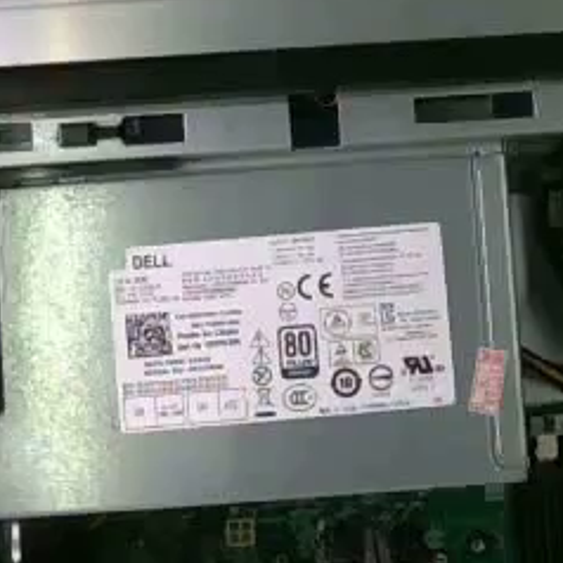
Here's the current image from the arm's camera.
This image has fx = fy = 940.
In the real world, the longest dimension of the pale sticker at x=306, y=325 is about 77 mm.
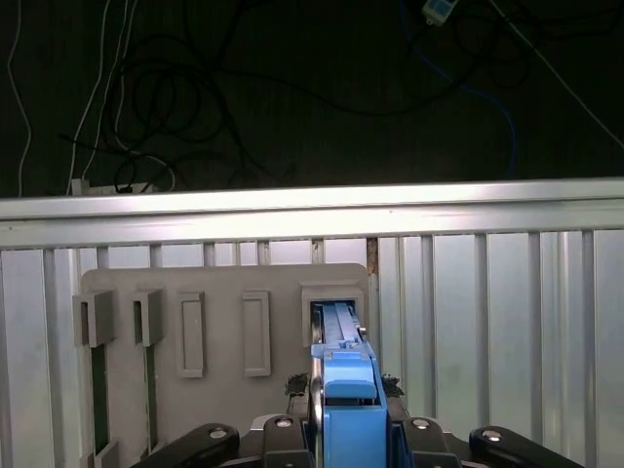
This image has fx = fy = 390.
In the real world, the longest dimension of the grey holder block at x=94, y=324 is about 36 mm.
